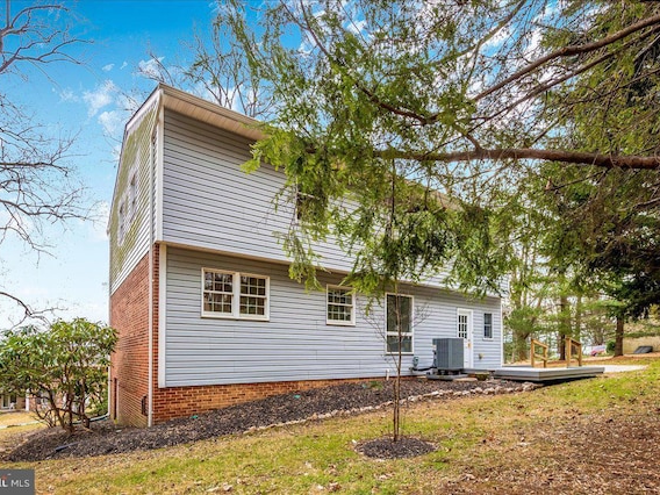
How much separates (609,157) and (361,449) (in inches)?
175

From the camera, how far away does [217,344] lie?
9668mm

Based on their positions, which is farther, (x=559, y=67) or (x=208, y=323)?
(x=208, y=323)

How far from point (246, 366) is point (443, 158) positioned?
7.48 metres

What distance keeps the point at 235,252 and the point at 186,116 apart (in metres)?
3.03

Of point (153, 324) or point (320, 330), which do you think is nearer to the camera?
point (153, 324)

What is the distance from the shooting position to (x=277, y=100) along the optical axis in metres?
4.07

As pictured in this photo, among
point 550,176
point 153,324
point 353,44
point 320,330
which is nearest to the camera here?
point 353,44

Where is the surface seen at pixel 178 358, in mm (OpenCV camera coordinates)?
(-3048, 2228, 9023)

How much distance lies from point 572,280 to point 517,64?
4464mm

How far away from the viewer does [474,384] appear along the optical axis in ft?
40.1

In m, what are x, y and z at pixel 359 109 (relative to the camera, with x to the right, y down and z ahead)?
(0.24, -1.11, 3.62)

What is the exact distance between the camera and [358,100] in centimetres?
361

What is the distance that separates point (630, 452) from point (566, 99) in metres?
4.05

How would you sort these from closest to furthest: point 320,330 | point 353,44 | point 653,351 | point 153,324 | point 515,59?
point 353,44, point 515,59, point 153,324, point 320,330, point 653,351

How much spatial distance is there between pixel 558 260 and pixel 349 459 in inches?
146

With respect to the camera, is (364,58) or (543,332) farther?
(543,332)

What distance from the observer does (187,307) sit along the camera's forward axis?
30.5 ft

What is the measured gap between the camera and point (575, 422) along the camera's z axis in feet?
22.9

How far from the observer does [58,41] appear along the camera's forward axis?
29.6 feet

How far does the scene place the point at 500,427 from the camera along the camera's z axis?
6979mm

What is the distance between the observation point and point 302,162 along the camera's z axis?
3.91m

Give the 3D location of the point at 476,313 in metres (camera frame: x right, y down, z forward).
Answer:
(5.55, 2.48, 17.06)
